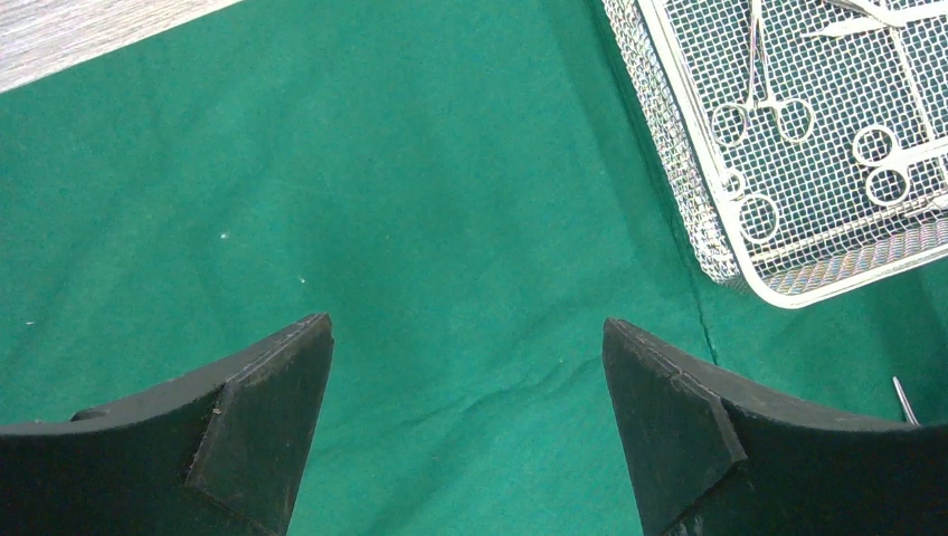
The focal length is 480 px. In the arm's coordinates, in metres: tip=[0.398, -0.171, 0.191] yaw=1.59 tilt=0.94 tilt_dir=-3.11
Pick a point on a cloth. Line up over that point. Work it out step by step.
Cloth: pixel (373, 162)
Going straight down, the gripper lands at: (473, 316)
Offset right in the picture ≈ -0.066 m
Offset up in the picture ≈ 0.101 m
Picture right, in the arm's axes = (cos(yaw), sin(yaw)) = (cos(1.59), sin(1.59)) = (-0.019, 1.000)
Picture up, in the arm's axes = (-sin(yaw), cos(yaw)) = (-1.000, -0.019)
Move = offset right × picture right + offset up × picture up = -0.066 × (-0.019, 1.000) + 0.101 × (-1.000, -0.019) = (-0.100, -0.068) m
New position = tip + move = (0.398, -0.171) + (-0.100, -0.068) = (0.298, -0.239) m
Length of the move = √((-0.100)² + (-0.068)²) = 0.121 m
Lined up to begin with (within 0.02 m)? 0.121 ≥ 0.02, so no
